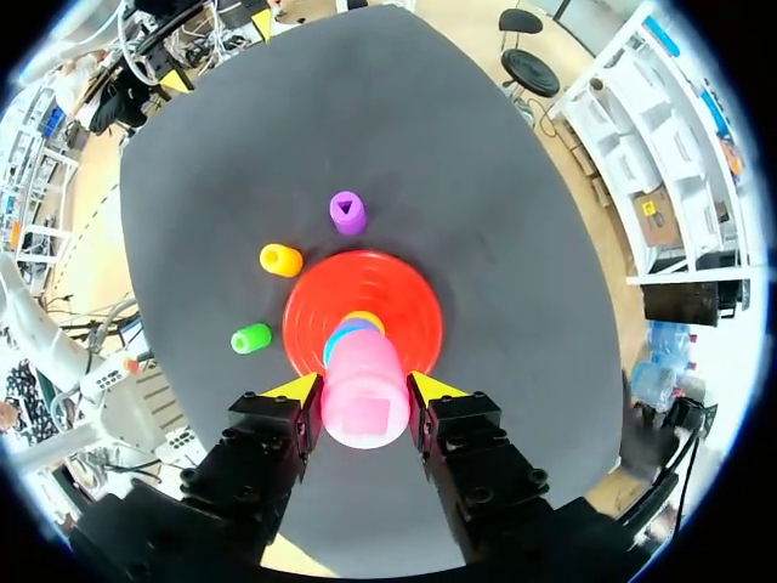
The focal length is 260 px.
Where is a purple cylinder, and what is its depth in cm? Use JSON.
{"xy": [346, 207], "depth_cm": 23.7}
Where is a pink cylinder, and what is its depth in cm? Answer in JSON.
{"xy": [366, 397], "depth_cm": 7.8}
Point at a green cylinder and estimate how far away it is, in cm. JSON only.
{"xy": [255, 337], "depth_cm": 24.6}
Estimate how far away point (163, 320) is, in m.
0.285
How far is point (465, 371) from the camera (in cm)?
27.2
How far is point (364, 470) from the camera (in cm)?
27.0
